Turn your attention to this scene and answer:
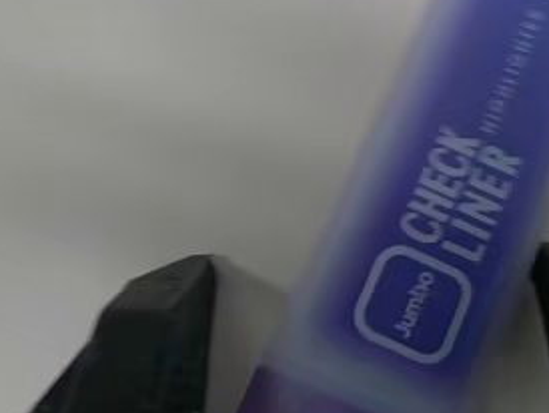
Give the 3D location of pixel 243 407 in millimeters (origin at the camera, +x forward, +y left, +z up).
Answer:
(91, 3, -23)

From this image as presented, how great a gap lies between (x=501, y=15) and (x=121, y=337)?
0.208ft

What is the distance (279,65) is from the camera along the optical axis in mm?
117

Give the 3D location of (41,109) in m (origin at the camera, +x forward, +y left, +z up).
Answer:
(0.116, 0.034, 0.014)

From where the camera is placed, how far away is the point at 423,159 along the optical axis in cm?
9.3

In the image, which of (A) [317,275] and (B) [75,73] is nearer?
(A) [317,275]

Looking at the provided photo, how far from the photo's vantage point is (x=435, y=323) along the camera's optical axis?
0.289 feet

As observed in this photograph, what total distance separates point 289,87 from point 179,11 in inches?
0.82

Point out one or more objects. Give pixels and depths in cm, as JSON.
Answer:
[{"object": "purple marker", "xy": [461, 219], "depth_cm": 9.2}]

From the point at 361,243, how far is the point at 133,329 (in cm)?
2.9

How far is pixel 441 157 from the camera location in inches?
3.69

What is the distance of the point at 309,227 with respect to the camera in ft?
0.360

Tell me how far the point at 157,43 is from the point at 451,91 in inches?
1.81

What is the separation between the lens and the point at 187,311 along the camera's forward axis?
0.084m

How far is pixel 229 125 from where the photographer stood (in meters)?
0.115

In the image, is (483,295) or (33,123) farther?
(33,123)

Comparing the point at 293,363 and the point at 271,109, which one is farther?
the point at 271,109

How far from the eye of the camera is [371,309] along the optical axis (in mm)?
88
